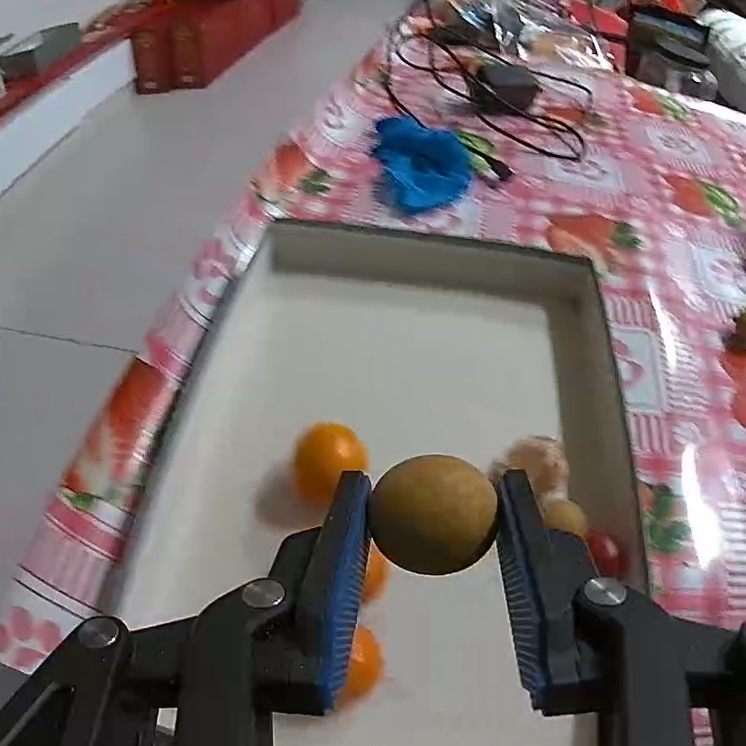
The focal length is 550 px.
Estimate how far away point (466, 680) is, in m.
0.196
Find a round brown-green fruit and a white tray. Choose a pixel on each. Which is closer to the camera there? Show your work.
Round brown-green fruit: pixel (432, 508), depth ≈ 10.2 cm
White tray: pixel (436, 346), depth ≈ 32.0 cm
Depths: 10.2 < 32.0
Answer: round brown-green fruit
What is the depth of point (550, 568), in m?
0.084
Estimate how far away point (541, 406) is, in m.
0.296
